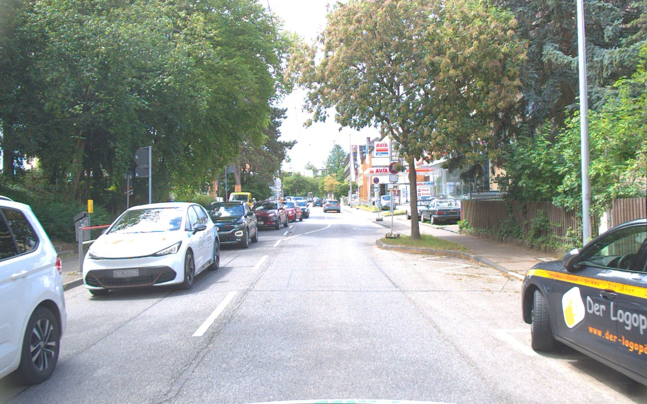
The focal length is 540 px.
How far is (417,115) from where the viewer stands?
17.3 metres

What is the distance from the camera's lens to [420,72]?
15397 millimetres

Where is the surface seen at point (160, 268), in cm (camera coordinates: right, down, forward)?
(-284, 112, 917)

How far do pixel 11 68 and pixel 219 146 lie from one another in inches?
739

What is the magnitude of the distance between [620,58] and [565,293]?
36.2ft

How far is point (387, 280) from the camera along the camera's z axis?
33.7 ft

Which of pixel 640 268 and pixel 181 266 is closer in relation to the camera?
pixel 640 268

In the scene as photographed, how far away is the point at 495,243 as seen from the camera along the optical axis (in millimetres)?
16819

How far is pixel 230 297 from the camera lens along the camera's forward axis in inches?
327

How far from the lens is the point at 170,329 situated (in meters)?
6.36

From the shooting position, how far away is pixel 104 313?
774 centimetres

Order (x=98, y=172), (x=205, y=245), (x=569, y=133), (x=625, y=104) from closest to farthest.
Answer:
(x=205, y=245), (x=569, y=133), (x=625, y=104), (x=98, y=172)

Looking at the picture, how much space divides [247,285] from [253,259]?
4551 millimetres

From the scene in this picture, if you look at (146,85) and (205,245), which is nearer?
(205,245)

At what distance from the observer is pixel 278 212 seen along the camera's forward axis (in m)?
29.6

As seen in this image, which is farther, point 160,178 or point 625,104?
point 160,178

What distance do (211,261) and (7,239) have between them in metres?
7.40

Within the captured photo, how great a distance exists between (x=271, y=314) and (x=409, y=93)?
470 inches

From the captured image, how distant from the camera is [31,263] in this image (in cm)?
467

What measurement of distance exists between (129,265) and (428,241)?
34.1 feet

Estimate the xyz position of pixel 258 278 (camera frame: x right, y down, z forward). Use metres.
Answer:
(-1.34, 1.45, 10.36)

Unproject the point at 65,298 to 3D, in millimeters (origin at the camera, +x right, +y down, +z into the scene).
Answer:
(-2556, 922, 5281)

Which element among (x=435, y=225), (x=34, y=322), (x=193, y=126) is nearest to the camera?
(x=34, y=322)
